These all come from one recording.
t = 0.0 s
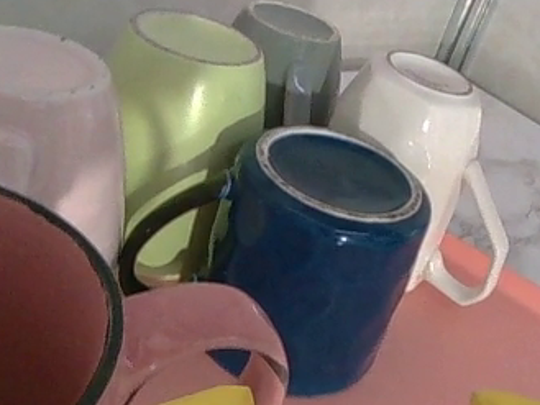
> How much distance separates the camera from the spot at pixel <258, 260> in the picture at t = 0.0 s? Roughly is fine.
Roughly 24 cm.
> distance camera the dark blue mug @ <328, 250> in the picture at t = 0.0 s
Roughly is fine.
Roughly 23 cm.
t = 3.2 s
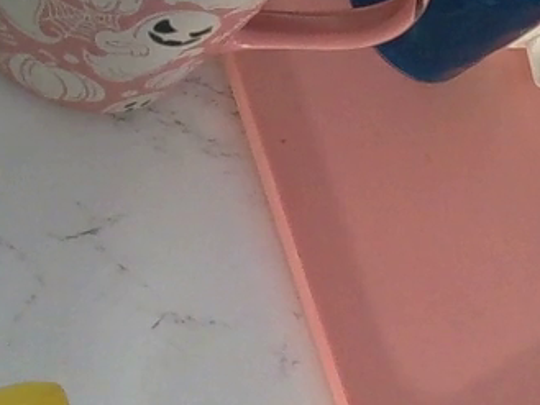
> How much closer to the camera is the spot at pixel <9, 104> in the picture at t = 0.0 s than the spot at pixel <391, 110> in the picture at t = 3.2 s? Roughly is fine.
11 cm.
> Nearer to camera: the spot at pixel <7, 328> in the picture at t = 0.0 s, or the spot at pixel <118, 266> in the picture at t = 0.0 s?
The spot at pixel <7, 328> in the picture at t = 0.0 s.
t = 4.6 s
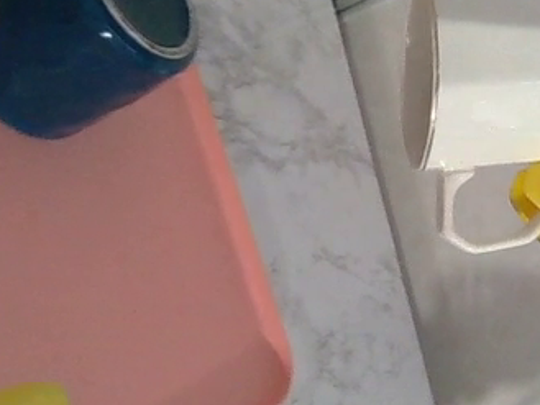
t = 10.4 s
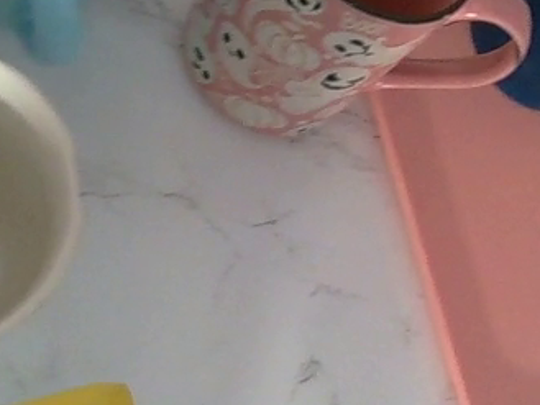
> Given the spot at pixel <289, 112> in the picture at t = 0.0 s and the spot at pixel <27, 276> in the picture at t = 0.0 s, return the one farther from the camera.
The spot at pixel <289, 112> in the picture at t = 0.0 s.
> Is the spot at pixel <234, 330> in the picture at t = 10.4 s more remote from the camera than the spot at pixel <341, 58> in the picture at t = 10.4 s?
Yep.
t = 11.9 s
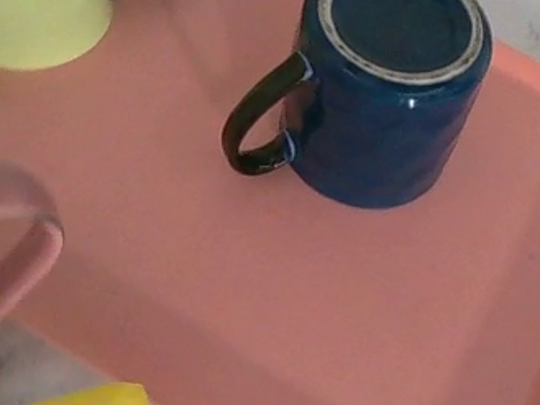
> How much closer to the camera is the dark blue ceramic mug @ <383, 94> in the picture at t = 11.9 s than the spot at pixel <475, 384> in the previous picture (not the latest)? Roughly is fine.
7 cm.
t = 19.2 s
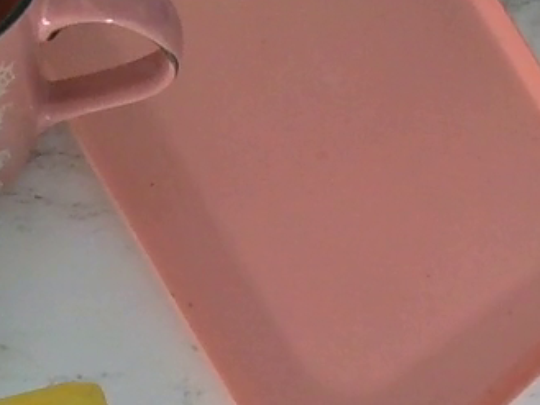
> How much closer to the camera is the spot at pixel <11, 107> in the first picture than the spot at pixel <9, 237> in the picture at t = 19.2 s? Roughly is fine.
7 cm.
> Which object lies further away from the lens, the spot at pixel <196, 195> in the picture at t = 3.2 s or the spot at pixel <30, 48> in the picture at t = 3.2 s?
The spot at pixel <196, 195> in the picture at t = 3.2 s.
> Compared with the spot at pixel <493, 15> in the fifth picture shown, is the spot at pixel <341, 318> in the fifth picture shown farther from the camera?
Nope.
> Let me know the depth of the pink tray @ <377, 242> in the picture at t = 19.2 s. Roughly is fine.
Roughly 32 cm.
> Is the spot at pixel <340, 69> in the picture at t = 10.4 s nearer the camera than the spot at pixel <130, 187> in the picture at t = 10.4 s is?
Yep.
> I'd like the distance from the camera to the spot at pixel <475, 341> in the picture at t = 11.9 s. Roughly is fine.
Roughly 28 cm.
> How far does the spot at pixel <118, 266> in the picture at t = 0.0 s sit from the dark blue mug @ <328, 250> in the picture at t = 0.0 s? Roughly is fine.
Roughly 9 cm.
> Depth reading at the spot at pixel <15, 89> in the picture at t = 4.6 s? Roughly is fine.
Roughly 32 cm.
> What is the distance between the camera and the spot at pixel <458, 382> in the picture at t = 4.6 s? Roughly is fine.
Roughly 76 cm.
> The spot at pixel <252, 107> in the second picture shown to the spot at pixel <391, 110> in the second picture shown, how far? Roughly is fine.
Roughly 8 cm.
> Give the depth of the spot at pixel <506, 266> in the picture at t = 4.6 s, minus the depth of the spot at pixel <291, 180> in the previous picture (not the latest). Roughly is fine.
42 cm.
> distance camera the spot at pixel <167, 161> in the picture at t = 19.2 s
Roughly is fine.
Roughly 30 cm.
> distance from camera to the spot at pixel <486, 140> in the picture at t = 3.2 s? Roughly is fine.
Roughly 35 cm.
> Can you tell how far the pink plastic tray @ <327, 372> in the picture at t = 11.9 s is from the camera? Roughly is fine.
Roughly 27 cm.
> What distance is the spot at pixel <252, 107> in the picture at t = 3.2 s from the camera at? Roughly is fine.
Roughly 27 cm.
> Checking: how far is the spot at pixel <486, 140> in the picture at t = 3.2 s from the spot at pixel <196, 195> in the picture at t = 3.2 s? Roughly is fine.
Roughly 18 cm.
